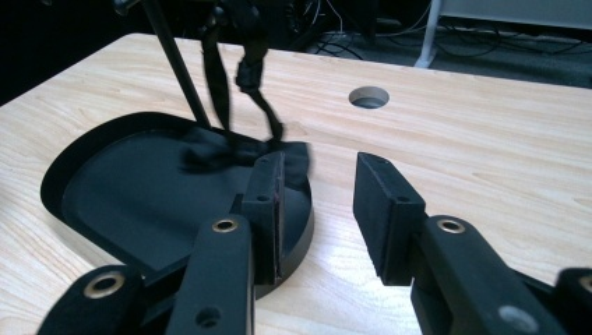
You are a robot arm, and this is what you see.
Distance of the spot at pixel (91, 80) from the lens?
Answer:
Roughly 51.2 centimetres.
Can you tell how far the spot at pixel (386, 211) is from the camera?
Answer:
Estimated at 7.7 centimetres.
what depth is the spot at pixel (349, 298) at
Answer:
Roughly 22.0 centimetres.
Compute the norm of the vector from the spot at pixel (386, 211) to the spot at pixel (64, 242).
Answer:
Straight line: 32.7 centimetres.
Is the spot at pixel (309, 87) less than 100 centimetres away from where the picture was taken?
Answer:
yes
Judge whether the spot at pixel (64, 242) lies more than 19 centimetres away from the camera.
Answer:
yes
